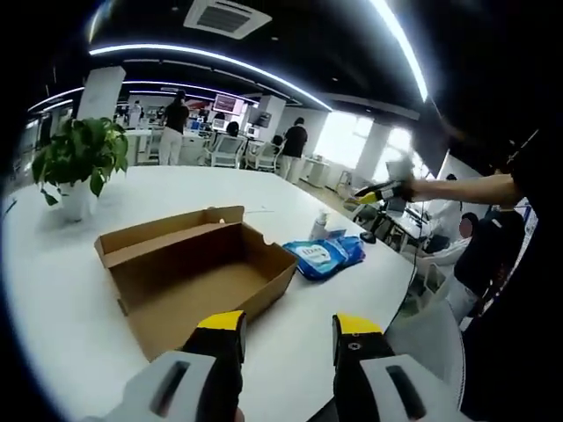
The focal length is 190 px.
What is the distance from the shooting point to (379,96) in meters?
2.99

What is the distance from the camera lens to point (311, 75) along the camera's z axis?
10.577 feet

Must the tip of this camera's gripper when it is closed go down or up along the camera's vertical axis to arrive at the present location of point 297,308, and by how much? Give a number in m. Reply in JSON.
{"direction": "down", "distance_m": 0.108}

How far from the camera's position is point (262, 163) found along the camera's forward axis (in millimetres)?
3141

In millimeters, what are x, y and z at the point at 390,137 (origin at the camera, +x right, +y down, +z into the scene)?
(2572, -2358, 3844)

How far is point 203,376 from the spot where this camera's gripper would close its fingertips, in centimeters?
8.5

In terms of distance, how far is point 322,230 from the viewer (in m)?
0.56

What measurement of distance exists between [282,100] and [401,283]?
619.6 cm

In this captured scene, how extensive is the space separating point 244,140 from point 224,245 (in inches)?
103.74

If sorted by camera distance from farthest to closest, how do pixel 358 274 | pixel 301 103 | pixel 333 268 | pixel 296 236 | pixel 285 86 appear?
pixel 301 103, pixel 285 86, pixel 296 236, pixel 358 274, pixel 333 268

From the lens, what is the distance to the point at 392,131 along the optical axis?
12.318 ft

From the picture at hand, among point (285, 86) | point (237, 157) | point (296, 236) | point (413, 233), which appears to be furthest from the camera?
point (285, 86)

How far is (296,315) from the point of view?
0.33m

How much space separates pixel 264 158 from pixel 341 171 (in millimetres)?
2539

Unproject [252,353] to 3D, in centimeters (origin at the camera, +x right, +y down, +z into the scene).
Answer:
(-5.8, 19.1, 23.3)

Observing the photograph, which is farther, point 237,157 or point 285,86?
point 285,86

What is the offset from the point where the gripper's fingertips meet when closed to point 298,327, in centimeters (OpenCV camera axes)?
(1.8, 13.0, 18.2)

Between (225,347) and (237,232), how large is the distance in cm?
33.9

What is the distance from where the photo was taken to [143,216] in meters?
0.41

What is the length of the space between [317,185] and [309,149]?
138.9 centimetres

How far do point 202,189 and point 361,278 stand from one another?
2.250 feet

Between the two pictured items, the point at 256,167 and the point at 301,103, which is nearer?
the point at 256,167

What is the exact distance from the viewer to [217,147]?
235.2 cm

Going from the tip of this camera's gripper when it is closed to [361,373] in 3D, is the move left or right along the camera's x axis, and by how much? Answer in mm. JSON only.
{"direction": "right", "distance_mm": 29}

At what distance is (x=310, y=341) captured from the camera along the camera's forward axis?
28.5 centimetres

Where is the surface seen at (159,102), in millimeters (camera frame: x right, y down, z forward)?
(-3987, -3873, 3568)

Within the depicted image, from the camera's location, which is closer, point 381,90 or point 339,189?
point 381,90
